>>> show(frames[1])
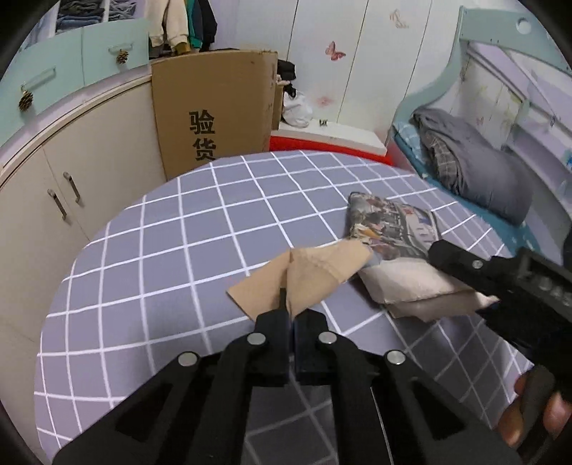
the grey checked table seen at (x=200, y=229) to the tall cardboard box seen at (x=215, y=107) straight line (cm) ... 70
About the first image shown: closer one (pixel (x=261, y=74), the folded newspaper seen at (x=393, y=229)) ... folded newspaper seen at (x=393, y=229)
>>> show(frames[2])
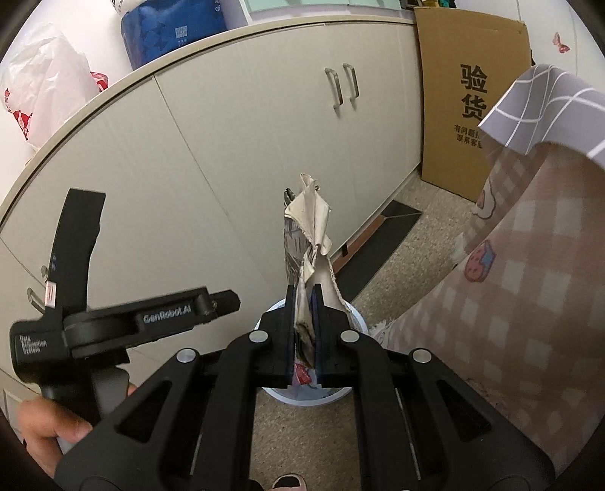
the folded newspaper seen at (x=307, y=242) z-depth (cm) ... 12
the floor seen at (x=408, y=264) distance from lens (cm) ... 77
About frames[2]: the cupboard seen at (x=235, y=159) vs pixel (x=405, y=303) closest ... cupboard seen at (x=235, y=159)
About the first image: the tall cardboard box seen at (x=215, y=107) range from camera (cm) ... 66
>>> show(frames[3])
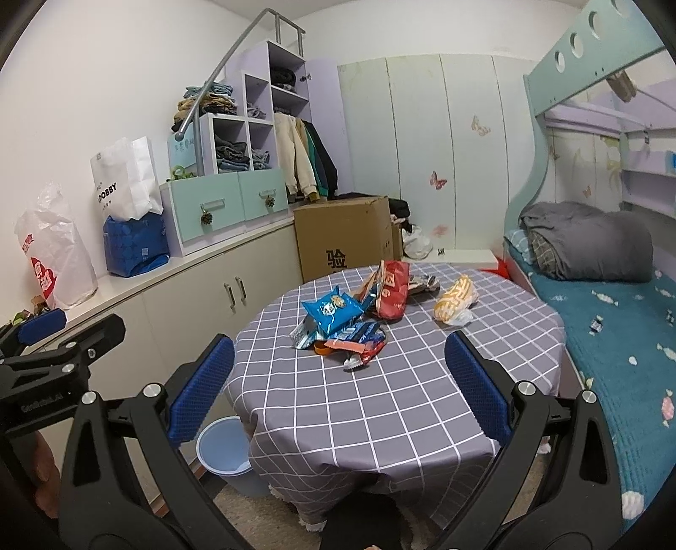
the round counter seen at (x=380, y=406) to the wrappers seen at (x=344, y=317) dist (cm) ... 16
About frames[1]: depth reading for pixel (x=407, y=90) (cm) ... 104
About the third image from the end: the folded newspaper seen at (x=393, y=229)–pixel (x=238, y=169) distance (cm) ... 17
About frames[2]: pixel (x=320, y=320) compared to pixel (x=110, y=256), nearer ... pixel (x=320, y=320)
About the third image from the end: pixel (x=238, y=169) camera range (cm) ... 23
